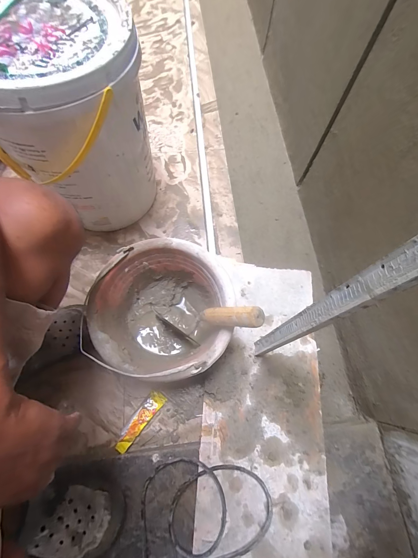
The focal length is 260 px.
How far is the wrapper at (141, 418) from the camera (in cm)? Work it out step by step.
Endpoints: (161, 393), (116, 450)
Physical span ≈ 14.8 cm
Apparent span = √((161 - 116)² + (450 - 393)²) = 73 px
Distance = focal length × physical span / apparent span = 260 × 14.8 / 73 = 52.7 cm
